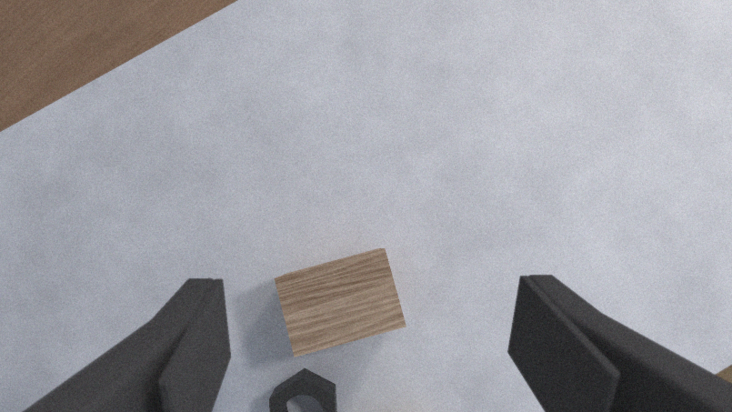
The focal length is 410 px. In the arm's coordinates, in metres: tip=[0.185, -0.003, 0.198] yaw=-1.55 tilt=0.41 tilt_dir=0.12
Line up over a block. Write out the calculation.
Block: at (339, 302)
Where the gripper would land: (360, 279)
Error right in the image ≈ -0.012 m
Error up in the image ≈ -0.012 m
Image right, in the arm's axes = (cos(yaw), sin(yaw)) = (cos(-1.55), sin(-1.55)) = (0.021, -1.000)
Image up, in the arm's axes = (-sin(yaw), cos(yaw)) = (1.000, 0.021)
Move = error right × image right + error up × image up = -0.012 × (0.021, -1.000) + (-0.012) × (1.000, 0.021) = (-0.012, 0.012) m
New position = tip + move = (0.185, -0.003) + (-0.012, 0.012) = (0.173, 0.009) m
Distance to move = √((-0.012)² + 0.012²) = 0.017 m
Lined up before the move (within 0.02 m)? 0.017 < 0.02, so yes
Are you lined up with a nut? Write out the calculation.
Nut: at (307, 386)
Where the gripper would land: (360, 279)
Error right in the image ≈ -0.032 m
Error up in the image ≈ -0.063 m
Image right, in the arm's axes = (cos(yaw), sin(yaw)) = (cos(-1.55), sin(-1.55)) = (0.021, -1.000)
Image up, in the arm's axes = (-sin(yaw), cos(yaw)) = (1.000, 0.021)
Move = error right × image right + error up × image up = -0.032 × (0.021, -1.000) + (-0.063) × (1.000, 0.021) = (-0.064, 0.031) m
New position = tip + move = (0.185, -0.003) + (-0.064, 0.031) = (0.121, 0.028) m
Distance to move = √((-0.064)² + 0.031²) = 0.071 m
Lined up (within 0.02 m)? 0.071 ≥ 0.02, so no
